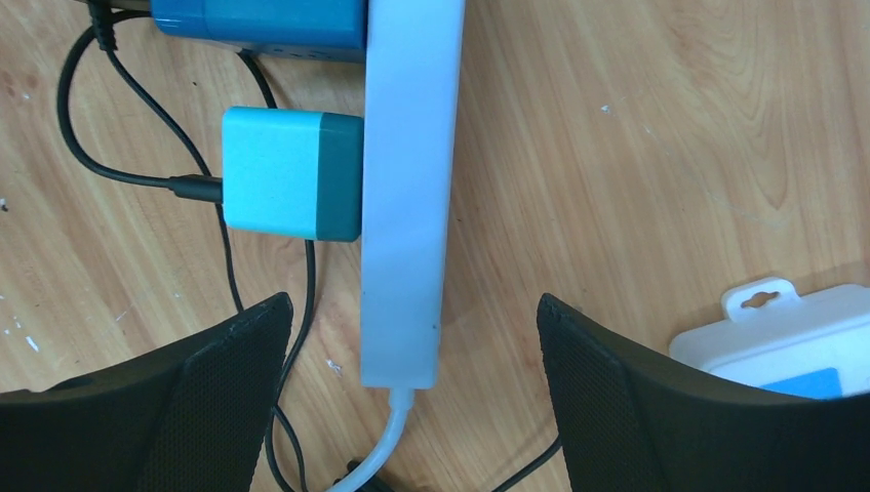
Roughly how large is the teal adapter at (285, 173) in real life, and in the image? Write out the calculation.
Physical size: about 4.4 cm
Endpoints: (223, 172), (361, 176)
Size in pixels = sqrt((361 - 223)^2 + (176 - 172)^2) = 138 px
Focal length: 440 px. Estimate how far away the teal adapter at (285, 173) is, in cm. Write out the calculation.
Depth = focal length * physical size / size in pixels = 440 * 4.4 / 138 = 14.0 cm
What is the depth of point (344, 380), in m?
0.209
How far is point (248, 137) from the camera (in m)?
0.136
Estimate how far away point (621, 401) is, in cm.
8.2
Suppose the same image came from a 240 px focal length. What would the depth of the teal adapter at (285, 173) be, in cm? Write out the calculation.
Depth = focal length * physical size / size in pixels = 240 * 4.4 / 138 = 7.7 cm
